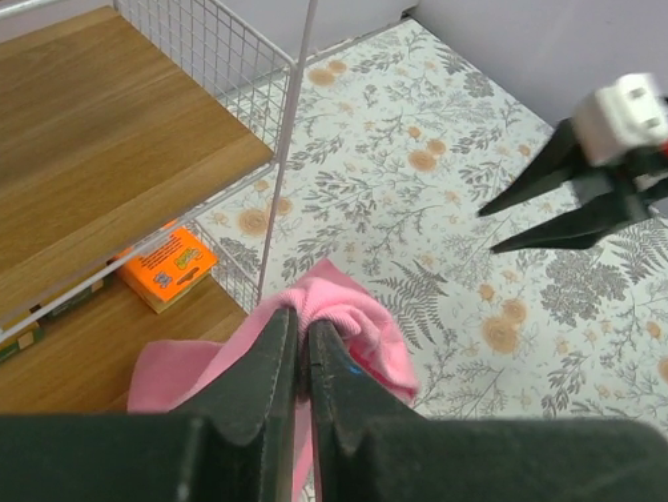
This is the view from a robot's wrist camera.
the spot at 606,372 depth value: 61.2 cm
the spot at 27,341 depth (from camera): 46.3 cm
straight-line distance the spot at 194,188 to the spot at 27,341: 27.4 cm
